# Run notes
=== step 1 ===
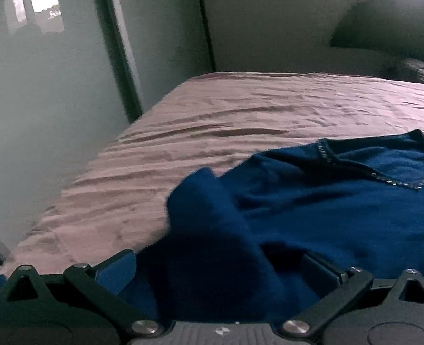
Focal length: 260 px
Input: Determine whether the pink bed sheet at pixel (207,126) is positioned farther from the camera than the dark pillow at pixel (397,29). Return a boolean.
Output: false
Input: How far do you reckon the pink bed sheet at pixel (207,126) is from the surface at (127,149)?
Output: approximately 135 mm
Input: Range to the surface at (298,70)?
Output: approximately 1346 mm
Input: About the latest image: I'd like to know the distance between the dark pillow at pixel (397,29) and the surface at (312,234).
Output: approximately 1461 mm
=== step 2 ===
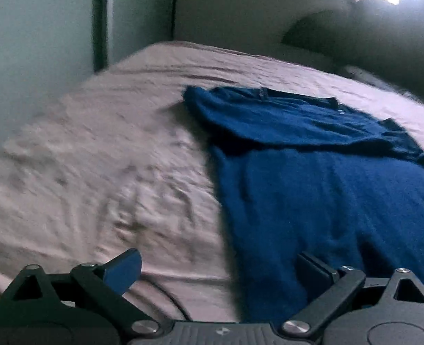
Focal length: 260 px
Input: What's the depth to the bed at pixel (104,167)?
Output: approximately 251 mm
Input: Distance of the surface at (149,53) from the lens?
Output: approximately 730 mm
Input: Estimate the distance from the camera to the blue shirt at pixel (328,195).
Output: approximately 242 mm
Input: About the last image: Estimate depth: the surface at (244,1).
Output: approximately 1337 mm
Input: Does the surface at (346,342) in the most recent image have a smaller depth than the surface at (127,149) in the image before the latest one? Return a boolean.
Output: true
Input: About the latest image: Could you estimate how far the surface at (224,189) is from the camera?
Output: approximately 234 mm
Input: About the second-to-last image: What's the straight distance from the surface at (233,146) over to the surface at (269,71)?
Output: approximately 1245 mm
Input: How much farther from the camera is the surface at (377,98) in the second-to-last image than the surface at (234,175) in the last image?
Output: 194 mm
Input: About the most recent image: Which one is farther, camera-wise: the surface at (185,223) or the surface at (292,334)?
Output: the surface at (185,223)
